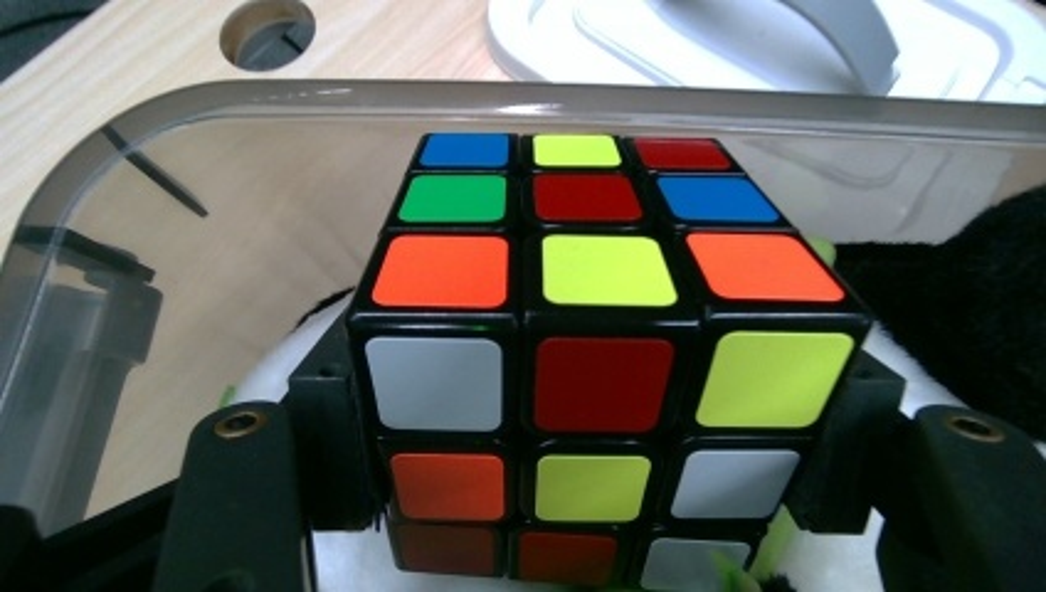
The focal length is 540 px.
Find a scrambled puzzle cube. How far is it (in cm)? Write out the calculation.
Position in the image: (598, 368)
Edges: (354, 349), (845, 371)
Size in the image = √((845 - 354)² + (371 - 349)²) = 491 px
Physical size ≈ 5.6 cm
Depth = focal length × physical size / size in the image = 540 × 5.6 / 491 = 6.2 cm
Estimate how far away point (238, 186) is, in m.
0.12
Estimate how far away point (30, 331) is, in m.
0.10
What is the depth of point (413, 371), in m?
0.06
